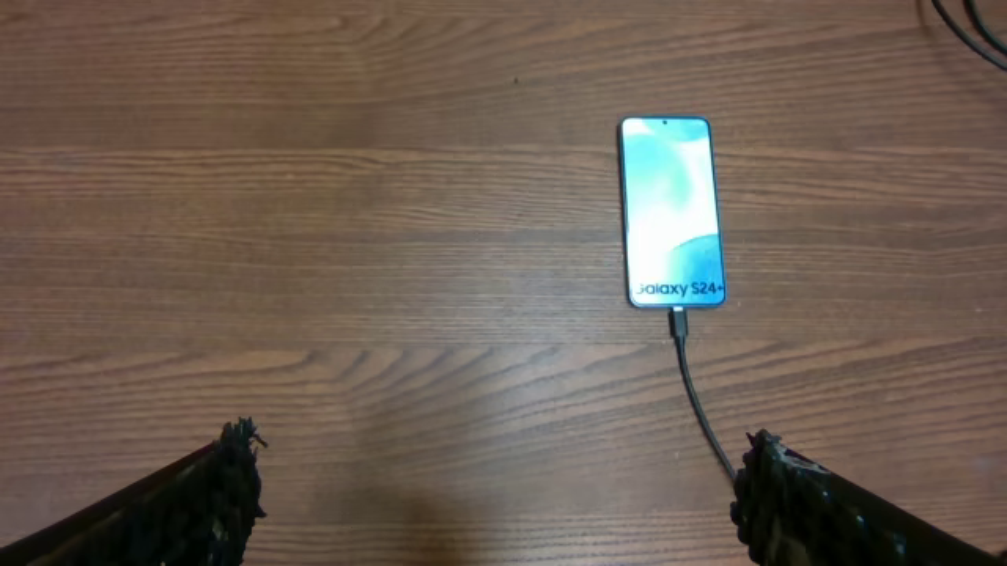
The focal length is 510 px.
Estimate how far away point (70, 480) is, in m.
0.354
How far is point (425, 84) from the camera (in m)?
0.425
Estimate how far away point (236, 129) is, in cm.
41.0
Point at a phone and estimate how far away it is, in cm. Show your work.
Location: (677, 277)
Edges: (665, 116), (678, 306)
Size in the image = √((678 − 665)² + (306 − 116)²) = 190 px
Physical size ≈ 15.7 cm
Distance from the camera = focal length × physical size ÷ size in the image = 510 × 15.7 ÷ 190 = 42.1 cm
